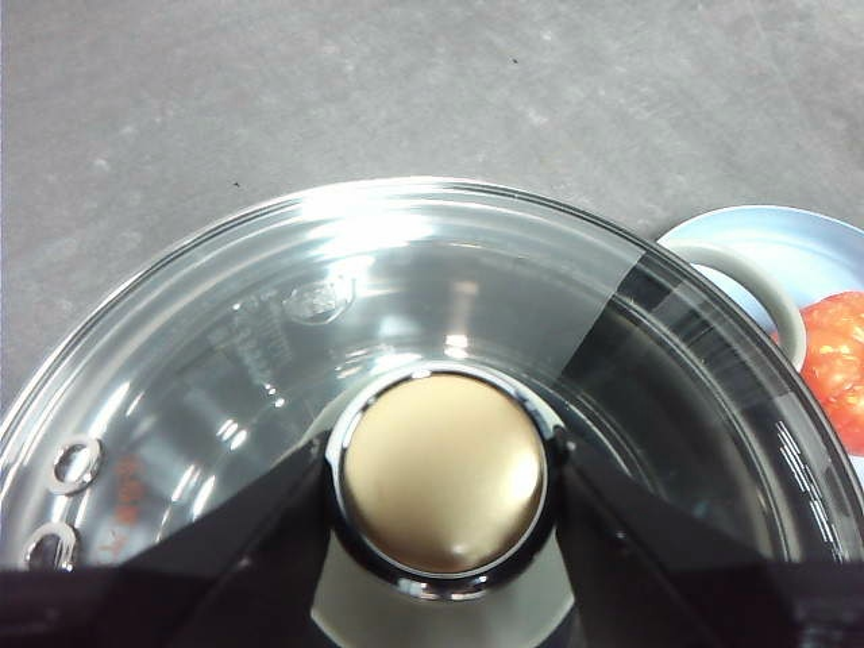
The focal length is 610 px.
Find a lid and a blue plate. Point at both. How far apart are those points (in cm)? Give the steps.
Lid: at (235, 351), depth ≈ 22.1 cm
Blue plate: at (812, 250), depth ≈ 37.4 cm
Difference across the image ≈ 30.4 cm
Depth difference = 37.4 − 22.1 = 15.3 cm
Total distance = √(difference across the image² + depth difference²) = √(30.4² + 15.3²) = 34.0 cm
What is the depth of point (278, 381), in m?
0.23
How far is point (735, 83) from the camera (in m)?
0.46
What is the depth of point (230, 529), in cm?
8.8
